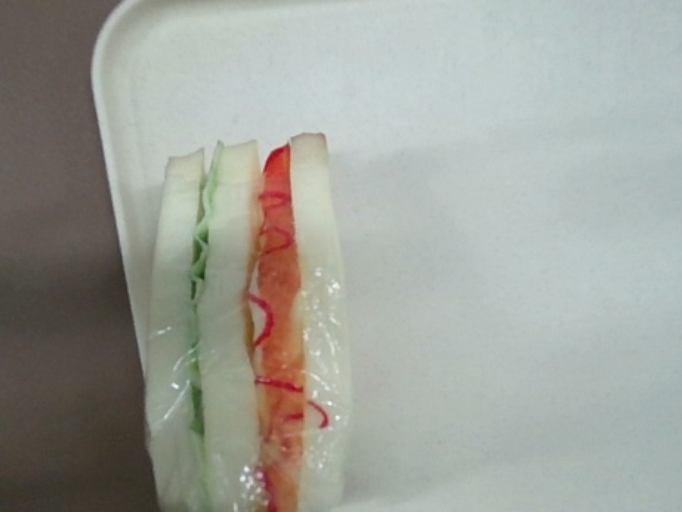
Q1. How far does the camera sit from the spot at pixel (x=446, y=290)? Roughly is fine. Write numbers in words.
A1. Twenty-four centimetres

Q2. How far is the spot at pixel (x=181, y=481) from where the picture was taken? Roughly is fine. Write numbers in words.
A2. Eleven centimetres

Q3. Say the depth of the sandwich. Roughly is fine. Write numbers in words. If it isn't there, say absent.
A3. Twelve centimetres

